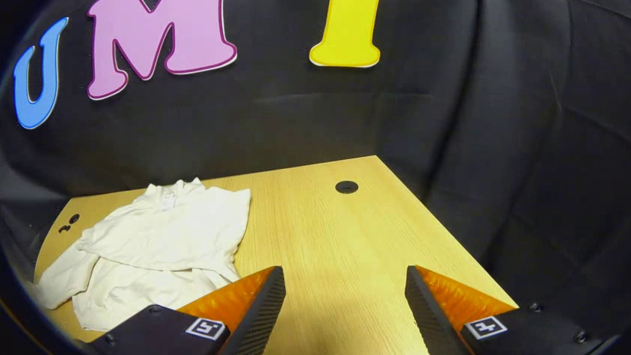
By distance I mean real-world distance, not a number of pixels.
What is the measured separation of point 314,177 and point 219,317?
1.762 feet

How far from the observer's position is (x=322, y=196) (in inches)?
21.42

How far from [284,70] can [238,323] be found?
0.515m

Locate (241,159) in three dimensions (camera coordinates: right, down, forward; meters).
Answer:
(-0.196, -0.052, 0.613)

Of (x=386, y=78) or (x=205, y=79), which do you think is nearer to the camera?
(x=205, y=79)

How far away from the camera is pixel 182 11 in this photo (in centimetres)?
30.1

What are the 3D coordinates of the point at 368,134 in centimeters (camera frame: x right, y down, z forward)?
(15.0, -13.6, 65.1)

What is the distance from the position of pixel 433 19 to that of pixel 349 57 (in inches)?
10.70

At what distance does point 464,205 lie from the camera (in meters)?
0.606

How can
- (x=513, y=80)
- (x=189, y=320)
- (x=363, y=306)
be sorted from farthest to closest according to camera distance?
1. (x=513, y=80)
2. (x=363, y=306)
3. (x=189, y=320)

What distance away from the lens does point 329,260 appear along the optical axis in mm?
380

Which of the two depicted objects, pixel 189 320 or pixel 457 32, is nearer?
pixel 189 320

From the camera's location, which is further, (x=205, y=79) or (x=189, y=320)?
(x=205, y=79)

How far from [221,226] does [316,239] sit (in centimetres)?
19.3

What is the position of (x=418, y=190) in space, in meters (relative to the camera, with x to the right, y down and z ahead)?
(0.336, 0.053, 0.734)

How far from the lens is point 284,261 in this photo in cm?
38.5

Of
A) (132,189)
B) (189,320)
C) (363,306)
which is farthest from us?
(132,189)

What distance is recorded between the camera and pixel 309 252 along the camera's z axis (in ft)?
1.317

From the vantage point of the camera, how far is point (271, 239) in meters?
0.435

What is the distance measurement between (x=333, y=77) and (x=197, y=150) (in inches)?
15.60

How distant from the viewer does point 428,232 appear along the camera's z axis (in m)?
0.404

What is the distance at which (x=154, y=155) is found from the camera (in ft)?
1.741

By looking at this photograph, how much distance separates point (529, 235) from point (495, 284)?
12.34 inches
